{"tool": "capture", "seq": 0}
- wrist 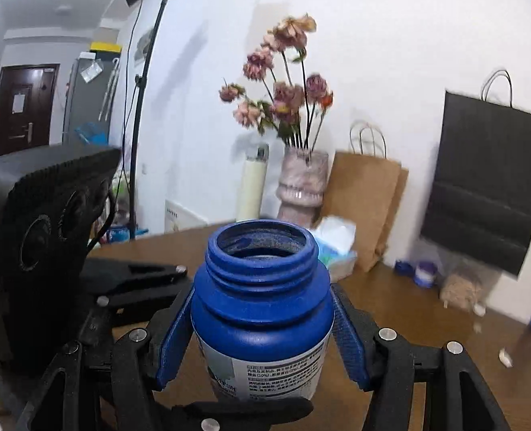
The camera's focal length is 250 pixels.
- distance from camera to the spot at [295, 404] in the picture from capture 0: 82 millimeters
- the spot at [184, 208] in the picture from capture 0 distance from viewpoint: 1231 millimeters
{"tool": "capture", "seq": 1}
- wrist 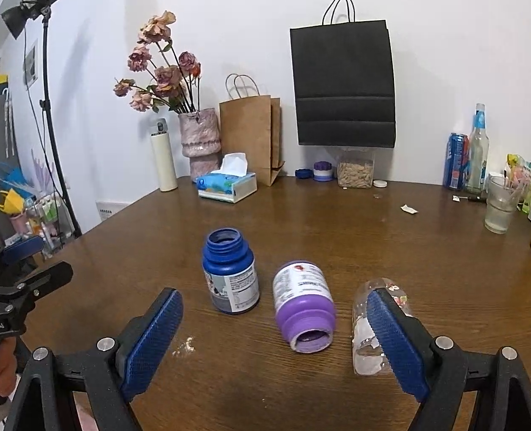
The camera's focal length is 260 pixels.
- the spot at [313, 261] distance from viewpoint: 396 millimeters
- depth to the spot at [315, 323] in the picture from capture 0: 82 millimeters
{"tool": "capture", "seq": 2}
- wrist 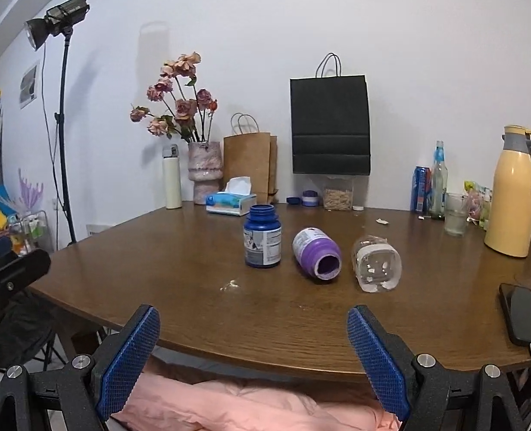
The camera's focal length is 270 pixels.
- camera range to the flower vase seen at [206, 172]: 935 millimeters
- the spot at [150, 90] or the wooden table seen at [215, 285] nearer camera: the wooden table seen at [215, 285]
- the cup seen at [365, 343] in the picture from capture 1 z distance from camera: 190 millimeters
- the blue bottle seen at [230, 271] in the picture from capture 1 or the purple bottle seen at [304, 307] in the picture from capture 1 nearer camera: the purple bottle
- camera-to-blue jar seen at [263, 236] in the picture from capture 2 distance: 415 millimeters
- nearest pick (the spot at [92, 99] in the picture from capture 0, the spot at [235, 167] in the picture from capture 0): the spot at [235, 167] in the picture from capture 0
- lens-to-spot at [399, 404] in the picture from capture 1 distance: 167 millimeters
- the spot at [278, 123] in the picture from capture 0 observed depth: 639 millimeters
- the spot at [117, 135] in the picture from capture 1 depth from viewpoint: 1045 millimeters
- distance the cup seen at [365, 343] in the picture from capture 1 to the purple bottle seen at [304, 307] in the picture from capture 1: 68 millimeters
